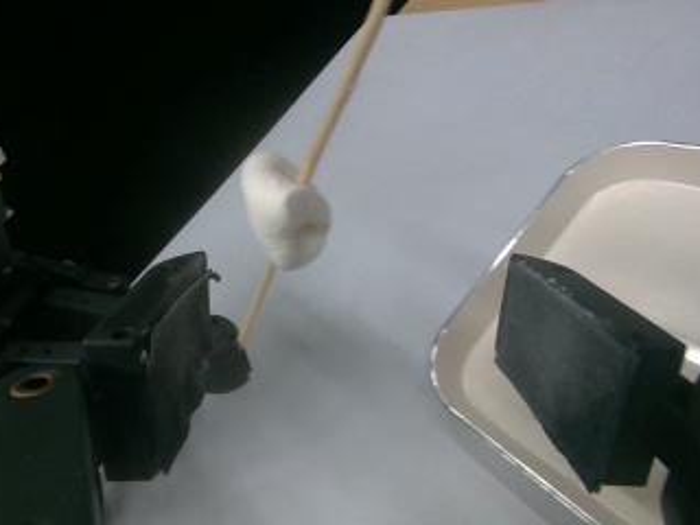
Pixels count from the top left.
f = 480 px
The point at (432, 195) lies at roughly 304 millimetres from the camera.
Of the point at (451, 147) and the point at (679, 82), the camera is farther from the point at (451, 147).
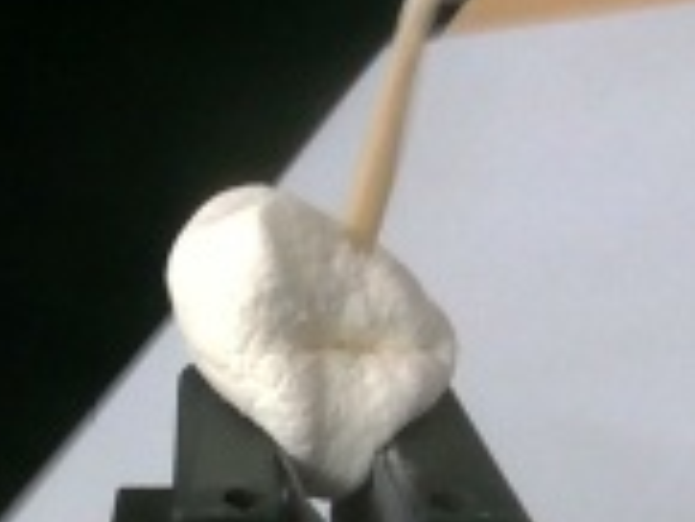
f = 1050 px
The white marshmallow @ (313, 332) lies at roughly 95 millimetres from the camera.
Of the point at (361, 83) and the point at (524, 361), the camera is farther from the point at (361, 83).
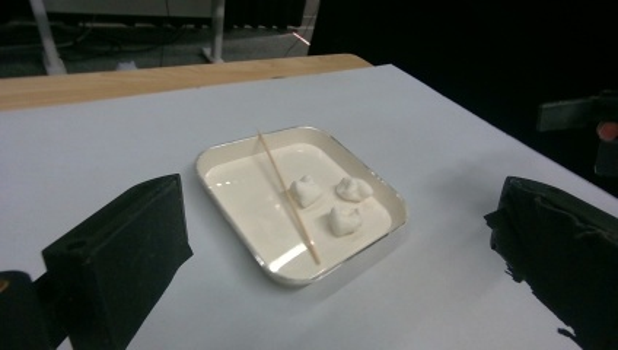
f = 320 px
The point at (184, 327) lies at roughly 184 millimetres from the camera.
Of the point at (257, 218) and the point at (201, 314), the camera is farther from the point at (257, 218).
